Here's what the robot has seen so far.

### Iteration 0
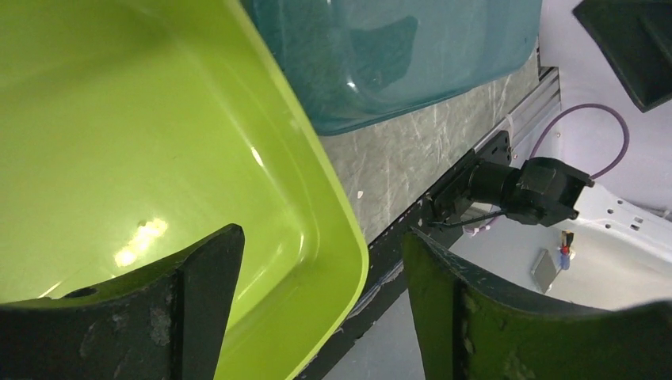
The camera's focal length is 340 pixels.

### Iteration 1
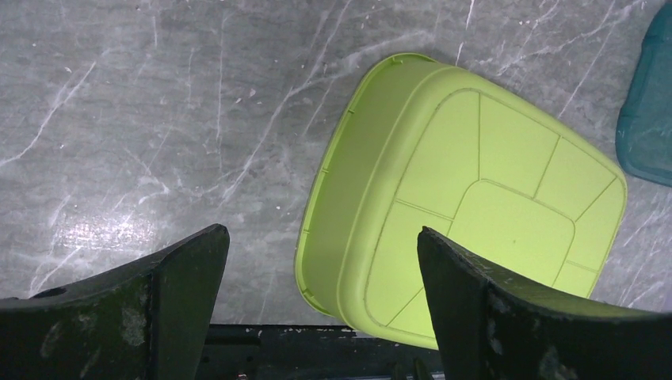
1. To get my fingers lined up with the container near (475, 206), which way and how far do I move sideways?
right by 5.0 inches
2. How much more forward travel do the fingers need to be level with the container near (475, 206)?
roughly 3.8 inches
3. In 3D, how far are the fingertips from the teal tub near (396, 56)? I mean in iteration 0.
roughly 8.0 inches
